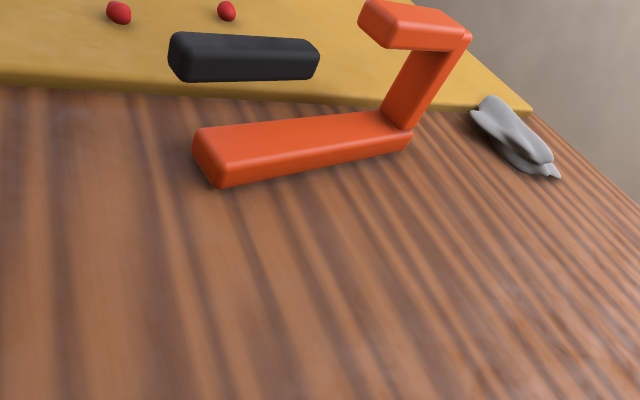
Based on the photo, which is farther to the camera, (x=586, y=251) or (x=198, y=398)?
(x=586, y=251)

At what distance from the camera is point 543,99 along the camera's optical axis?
206.8 centimetres

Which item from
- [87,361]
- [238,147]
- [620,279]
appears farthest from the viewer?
[620,279]

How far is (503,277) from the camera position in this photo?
0.467 meters

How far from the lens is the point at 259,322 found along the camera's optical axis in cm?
31.3

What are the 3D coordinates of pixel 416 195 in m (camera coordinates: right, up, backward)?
(0.122, 0.006, -0.514)

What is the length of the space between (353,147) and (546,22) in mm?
2060

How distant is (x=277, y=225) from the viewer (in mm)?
389

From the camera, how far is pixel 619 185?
182.7cm

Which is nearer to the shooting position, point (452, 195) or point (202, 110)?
point (202, 110)

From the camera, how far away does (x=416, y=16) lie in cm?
40.2

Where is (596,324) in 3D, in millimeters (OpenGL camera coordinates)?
(320, -144, -472)

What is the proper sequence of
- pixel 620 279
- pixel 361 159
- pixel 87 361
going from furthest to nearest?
pixel 620 279, pixel 361 159, pixel 87 361

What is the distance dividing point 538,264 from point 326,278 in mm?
305

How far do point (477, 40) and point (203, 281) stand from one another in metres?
2.460

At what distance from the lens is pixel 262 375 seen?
286mm

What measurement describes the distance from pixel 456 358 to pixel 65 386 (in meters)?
0.298

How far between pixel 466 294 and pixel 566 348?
119 millimetres

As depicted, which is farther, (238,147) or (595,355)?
(595,355)

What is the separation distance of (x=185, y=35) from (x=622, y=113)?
209.4 centimetres

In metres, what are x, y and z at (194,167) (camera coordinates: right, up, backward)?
(-0.123, 0.032, -0.400)

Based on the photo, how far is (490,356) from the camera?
0.377 m

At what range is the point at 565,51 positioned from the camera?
196.5 cm
